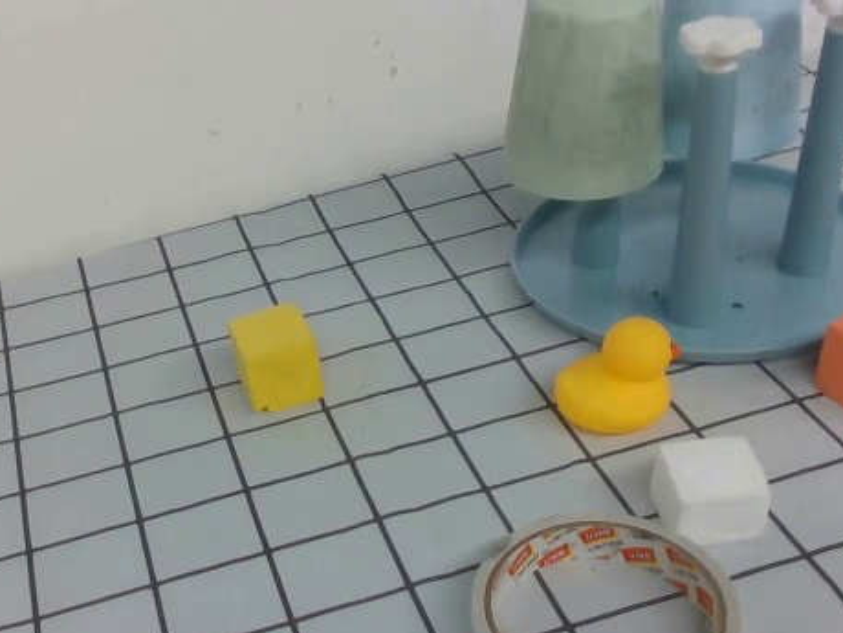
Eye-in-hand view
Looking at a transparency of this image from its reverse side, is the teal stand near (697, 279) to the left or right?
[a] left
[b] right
a

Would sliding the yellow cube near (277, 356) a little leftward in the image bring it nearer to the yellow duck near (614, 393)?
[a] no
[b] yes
a

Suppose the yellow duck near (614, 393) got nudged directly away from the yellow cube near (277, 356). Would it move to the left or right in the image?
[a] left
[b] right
b

